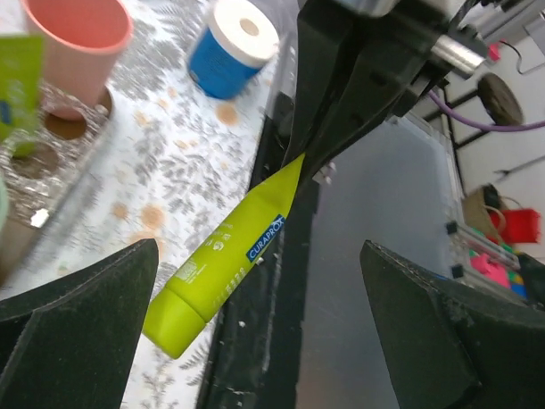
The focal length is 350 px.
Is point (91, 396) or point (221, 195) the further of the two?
point (221, 195)

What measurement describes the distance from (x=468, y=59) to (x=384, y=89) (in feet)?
0.113

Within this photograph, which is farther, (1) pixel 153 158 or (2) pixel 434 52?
(1) pixel 153 158

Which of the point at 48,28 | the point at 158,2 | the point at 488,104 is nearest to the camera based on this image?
the point at 48,28

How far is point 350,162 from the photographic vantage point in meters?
0.705

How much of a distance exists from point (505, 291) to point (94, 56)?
3.022 ft

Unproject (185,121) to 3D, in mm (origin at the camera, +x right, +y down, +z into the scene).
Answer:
(-129, -123, 519)

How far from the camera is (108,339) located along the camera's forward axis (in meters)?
0.101

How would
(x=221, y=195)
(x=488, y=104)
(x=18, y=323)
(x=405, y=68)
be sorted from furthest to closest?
(x=488, y=104) → (x=221, y=195) → (x=405, y=68) → (x=18, y=323)

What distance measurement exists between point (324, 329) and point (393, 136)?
20.48 inches

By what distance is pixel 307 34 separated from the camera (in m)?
0.150

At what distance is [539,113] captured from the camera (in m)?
2.297

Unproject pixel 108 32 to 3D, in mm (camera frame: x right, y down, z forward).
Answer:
(-173, -182, 362)

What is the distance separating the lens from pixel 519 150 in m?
2.370

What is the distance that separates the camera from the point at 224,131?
1.813 ft

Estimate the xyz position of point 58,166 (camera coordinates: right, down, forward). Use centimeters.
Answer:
(-18.4, -3.3, 29.3)

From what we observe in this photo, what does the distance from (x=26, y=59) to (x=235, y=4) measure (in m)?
0.348

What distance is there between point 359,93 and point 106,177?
0.357 metres

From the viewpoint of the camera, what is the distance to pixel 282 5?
698 millimetres

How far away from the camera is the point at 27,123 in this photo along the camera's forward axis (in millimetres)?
292

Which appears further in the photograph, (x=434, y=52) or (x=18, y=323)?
(x=434, y=52)

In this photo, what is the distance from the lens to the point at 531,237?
1.901 metres

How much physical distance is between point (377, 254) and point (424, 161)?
0.824m
